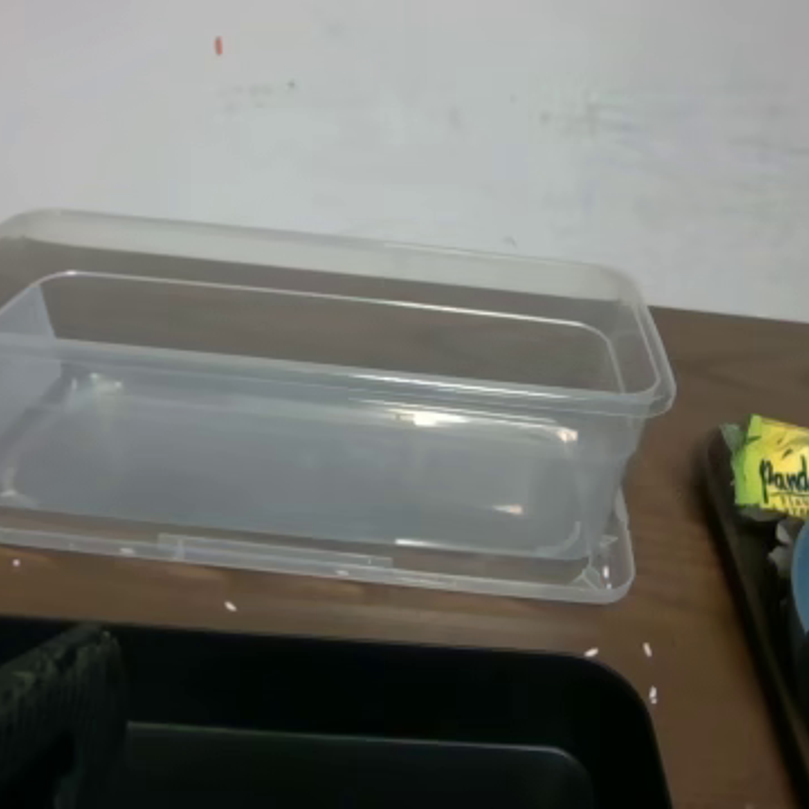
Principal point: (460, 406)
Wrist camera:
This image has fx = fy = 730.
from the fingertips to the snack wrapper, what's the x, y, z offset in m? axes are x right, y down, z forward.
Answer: (0.164, -0.006, 0.254)
